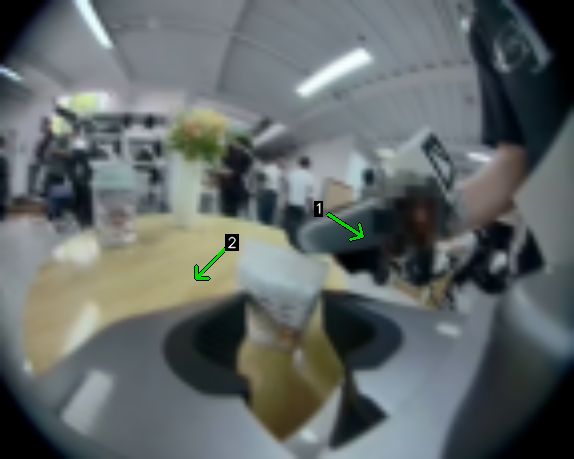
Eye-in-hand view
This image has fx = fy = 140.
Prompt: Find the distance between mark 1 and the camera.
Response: 9.4 centimeters

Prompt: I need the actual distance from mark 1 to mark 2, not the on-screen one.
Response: 21.0 centimeters

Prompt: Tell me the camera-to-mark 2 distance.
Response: 17.4 centimeters

